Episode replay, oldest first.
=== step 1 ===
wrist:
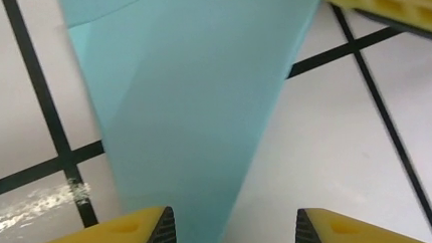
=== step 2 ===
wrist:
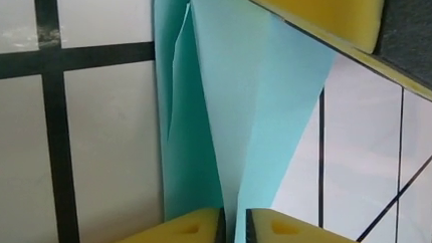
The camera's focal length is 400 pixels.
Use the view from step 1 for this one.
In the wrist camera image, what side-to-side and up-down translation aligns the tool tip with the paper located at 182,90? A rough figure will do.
Left by 16mm; up by 15mm.
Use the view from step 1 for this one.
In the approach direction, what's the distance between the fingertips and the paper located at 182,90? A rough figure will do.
40mm.
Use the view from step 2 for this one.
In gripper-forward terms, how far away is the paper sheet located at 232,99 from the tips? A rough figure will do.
18mm.
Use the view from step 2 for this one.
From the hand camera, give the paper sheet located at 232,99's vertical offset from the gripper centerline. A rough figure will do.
Up by 24mm.
